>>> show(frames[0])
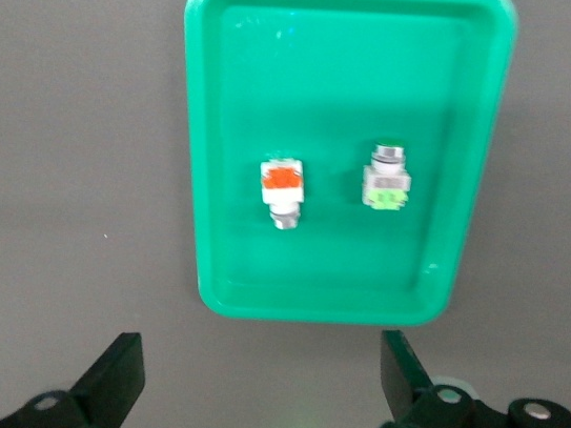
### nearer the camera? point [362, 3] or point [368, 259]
Pretty sure it's point [362, 3].

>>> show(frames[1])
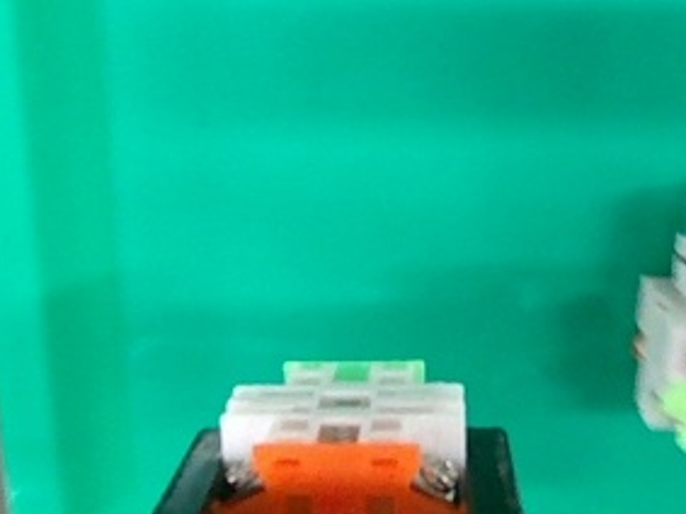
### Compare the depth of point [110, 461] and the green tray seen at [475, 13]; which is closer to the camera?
The green tray seen at [475, 13], it seems.

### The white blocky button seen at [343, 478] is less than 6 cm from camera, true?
No.

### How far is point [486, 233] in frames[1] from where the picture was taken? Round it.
24 cm, roughly.

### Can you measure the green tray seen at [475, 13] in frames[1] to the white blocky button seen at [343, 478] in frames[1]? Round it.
It comes to 13 cm.

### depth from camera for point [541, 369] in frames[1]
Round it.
The camera is 26 cm from point [541, 369] in frames[1].

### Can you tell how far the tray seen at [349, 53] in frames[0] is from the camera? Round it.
Somewhere near 35 cm.

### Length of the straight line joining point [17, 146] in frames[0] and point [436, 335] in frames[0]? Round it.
About 50 cm.

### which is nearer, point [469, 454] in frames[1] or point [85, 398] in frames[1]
point [469, 454] in frames[1]

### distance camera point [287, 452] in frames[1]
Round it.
Depth: 14 cm.

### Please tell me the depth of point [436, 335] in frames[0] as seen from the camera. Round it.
Depth: 49 cm.

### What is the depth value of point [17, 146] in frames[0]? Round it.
Somewhere near 40 cm.

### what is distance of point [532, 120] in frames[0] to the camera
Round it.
Its depth is about 37 cm.

